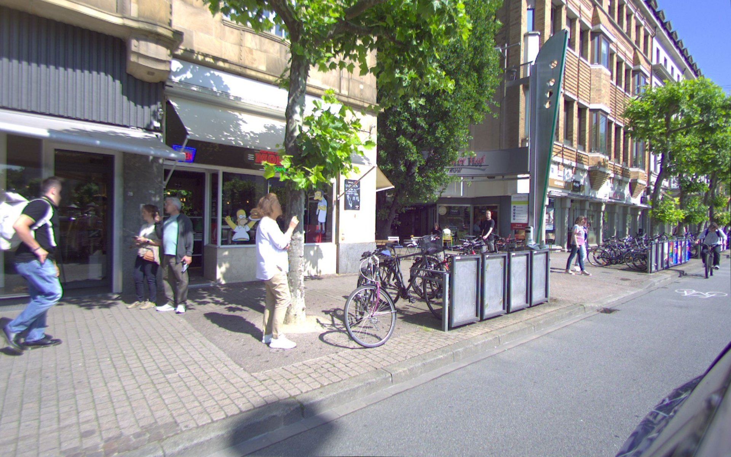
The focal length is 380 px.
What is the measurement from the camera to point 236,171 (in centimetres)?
789

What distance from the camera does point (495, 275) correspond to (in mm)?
5742

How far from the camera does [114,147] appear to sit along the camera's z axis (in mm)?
4762

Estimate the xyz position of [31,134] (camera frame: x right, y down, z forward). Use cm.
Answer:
(-371, -97, 426)

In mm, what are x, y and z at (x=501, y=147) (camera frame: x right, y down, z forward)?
(6217, -3217, 16622)

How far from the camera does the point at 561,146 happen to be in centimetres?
1759

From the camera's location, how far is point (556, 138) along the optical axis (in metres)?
17.1

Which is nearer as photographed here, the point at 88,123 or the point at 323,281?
the point at 88,123

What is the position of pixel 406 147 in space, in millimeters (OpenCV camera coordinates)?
(1452, -2331, 12016)

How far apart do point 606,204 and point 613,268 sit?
11162 mm

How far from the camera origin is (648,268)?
40.0 feet

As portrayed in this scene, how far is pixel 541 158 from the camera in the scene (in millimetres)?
15711

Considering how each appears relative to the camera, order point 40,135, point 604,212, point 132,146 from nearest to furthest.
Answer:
point 40,135 < point 132,146 < point 604,212

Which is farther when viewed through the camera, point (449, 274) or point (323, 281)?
point (323, 281)

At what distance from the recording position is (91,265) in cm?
806

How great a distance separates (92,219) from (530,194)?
16.0 metres

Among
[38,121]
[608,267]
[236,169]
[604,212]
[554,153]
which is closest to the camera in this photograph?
[38,121]

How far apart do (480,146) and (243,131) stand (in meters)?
14.7

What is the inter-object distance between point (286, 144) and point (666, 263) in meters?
13.6

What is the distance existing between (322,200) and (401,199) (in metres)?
5.40

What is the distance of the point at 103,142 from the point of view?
471 centimetres

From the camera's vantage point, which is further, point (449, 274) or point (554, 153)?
point (554, 153)

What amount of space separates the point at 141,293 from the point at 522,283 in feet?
19.9
